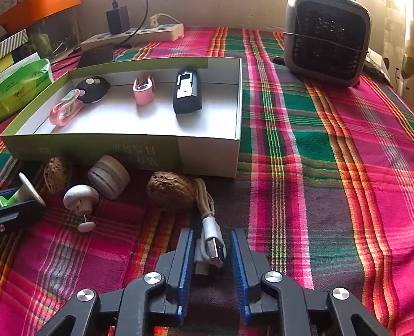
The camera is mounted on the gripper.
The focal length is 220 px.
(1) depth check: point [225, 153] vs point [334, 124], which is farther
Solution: Point [334, 124].
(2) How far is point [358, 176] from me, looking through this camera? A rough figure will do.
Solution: That's 6 in.
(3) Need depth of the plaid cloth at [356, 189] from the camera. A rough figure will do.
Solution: Depth: 6 in.
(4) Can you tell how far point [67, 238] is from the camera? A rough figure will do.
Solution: Roughly 5 in.
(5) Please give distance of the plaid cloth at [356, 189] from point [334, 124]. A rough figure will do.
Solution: It comes to 3 in.
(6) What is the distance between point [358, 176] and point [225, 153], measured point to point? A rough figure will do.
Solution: Roughly 5 in.
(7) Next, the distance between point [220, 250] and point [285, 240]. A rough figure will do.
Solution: ~2 in
